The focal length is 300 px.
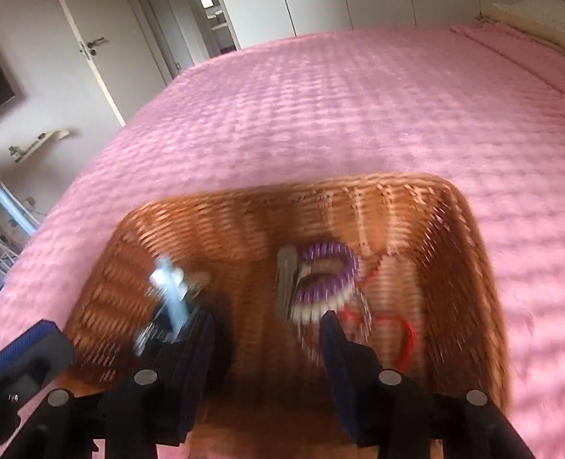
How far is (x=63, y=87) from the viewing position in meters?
1.416

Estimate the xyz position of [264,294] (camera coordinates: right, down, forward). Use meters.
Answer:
(-0.014, 0.050, 0.228)

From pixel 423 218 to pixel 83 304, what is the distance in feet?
0.897

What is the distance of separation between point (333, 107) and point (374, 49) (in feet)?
1.337

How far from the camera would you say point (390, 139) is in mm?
352

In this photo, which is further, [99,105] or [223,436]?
[99,105]

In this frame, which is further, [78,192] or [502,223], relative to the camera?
[78,192]

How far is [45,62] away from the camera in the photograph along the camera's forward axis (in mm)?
1236

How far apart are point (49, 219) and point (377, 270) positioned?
0.590 metres

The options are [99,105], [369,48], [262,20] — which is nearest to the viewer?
[369,48]

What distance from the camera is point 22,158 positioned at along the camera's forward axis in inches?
45.67

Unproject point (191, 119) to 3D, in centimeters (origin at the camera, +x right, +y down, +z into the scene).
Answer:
(-18.6, -22.9, 57.6)

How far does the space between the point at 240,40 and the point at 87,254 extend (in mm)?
1778

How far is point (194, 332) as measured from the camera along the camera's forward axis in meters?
0.101

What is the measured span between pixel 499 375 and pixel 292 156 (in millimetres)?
325

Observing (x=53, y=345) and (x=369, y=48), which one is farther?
(x=369, y=48)

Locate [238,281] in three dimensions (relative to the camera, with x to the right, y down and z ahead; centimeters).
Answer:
(-3.6, 4.2, 24.5)

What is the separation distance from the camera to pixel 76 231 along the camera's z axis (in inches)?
15.41

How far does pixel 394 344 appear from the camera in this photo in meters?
0.175

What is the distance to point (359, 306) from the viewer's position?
0.193 metres

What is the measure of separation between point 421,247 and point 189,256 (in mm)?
206

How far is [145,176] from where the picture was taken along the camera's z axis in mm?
441

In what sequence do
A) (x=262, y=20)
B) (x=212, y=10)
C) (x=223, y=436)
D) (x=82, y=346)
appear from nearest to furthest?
(x=223, y=436) → (x=82, y=346) → (x=262, y=20) → (x=212, y=10)
